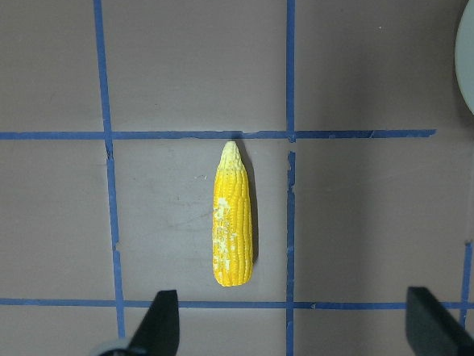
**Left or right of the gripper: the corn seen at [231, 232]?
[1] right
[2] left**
[2] left

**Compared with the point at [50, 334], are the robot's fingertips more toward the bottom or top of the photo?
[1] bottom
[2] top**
[2] top

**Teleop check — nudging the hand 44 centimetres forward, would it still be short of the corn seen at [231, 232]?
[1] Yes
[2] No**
[2] No

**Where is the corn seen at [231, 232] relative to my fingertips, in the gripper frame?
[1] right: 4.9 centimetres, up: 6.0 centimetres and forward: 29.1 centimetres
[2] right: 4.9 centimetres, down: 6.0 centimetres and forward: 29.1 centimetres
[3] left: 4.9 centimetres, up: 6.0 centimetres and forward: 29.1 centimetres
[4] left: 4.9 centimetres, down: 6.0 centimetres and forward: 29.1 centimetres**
[4] left: 4.9 centimetres, down: 6.0 centimetres and forward: 29.1 centimetres

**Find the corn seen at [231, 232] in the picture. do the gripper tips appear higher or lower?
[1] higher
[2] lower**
[2] lower

